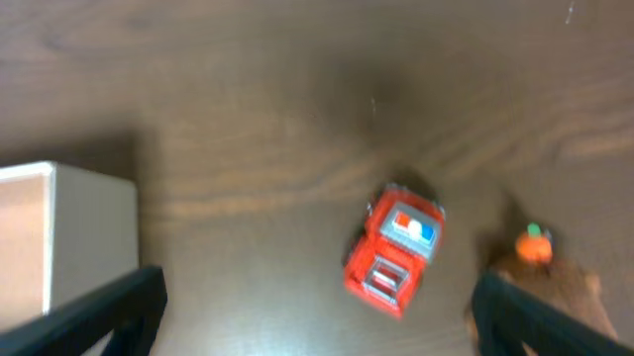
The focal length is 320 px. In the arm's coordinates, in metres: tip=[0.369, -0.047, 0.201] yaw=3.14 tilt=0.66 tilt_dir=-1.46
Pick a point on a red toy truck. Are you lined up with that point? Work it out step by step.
Red toy truck: pixel (392, 253)
Spot straight below the gripper: (335, 264)
Offset right in the image ≈ 0.044 m
Offset up in the image ≈ 0.011 m
Image right, in the arm's axes = (cos(yaw), sin(yaw)) = (cos(3.14), sin(3.14)) = (-1.000, 0.002)
Image up, in the arm's axes = (-sin(yaw), cos(yaw)) = (-0.002, -1.000)
Move = offset right · image right + offset up · image up = 0.044 · (-1.000, 0.002) + 0.011 · (-0.002, -1.000) = (-0.044, -0.011) m
Goal = tip + move = (0.369, -0.047) + (-0.044, -0.011) = (0.325, -0.058) m
Distance to move = √((-0.044)² + (-0.011)²) = 0.045 m
Lined up (within 0.02 m)? 0.045 ≥ 0.02, so no
